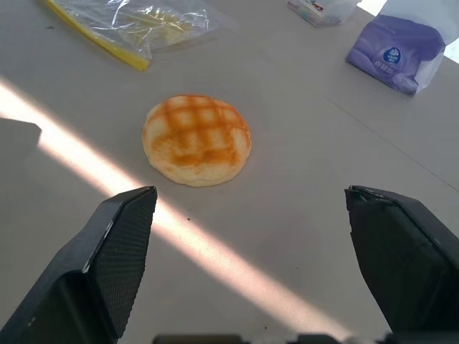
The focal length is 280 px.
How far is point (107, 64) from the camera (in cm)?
30.3
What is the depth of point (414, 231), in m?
0.068
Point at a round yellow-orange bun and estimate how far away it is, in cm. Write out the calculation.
Pixel: (196, 140)
Edge pixels: (144, 124), (247, 157)
Size in the image = √((247 − 144)² + (157 − 124)²) = 108 px
Actual size ≈ 9.1 cm
Distance from the camera = focal length × actual size / size in the image = 280 × 9.1 / 108 = 23.6 cm
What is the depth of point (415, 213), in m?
0.071
